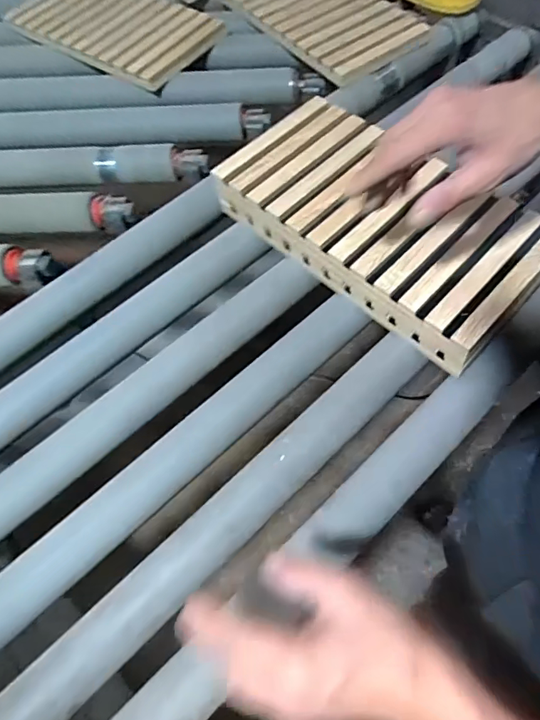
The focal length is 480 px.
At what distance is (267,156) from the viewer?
1.871 feet

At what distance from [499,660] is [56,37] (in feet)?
3.58

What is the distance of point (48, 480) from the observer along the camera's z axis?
537 mm

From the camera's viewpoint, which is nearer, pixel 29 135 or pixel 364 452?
pixel 364 452

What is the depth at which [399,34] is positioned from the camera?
0.71 meters

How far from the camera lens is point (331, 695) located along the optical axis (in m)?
0.27

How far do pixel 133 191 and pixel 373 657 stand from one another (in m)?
0.67

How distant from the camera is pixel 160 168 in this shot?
71.5cm

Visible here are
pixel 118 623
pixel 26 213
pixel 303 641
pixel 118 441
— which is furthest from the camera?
pixel 26 213

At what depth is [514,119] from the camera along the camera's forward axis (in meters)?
0.31

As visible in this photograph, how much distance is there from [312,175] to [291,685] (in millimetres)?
484

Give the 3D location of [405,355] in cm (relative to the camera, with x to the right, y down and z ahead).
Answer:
(14.7, -0.4, 49.9)

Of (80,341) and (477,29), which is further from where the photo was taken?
(477,29)

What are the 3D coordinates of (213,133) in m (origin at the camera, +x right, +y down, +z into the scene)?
(-0.081, -0.349, 0.751)

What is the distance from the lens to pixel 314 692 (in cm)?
26.8

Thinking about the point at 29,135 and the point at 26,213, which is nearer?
the point at 26,213

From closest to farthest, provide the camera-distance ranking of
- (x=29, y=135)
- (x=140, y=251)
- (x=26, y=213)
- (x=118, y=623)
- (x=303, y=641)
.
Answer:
(x=303, y=641) → (x=118, y=623) → (x=140, y=251) → (x=26, y=213) → (x=29, y=135)

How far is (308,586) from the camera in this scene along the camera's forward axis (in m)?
0.30

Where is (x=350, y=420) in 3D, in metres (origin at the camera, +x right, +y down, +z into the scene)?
(0.085, 0.062, 0.485)

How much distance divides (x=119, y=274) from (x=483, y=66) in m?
0.63

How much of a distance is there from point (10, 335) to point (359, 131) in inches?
19.07

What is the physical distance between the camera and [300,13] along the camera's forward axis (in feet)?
2.50

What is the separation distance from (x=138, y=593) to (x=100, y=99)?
72.5 cm
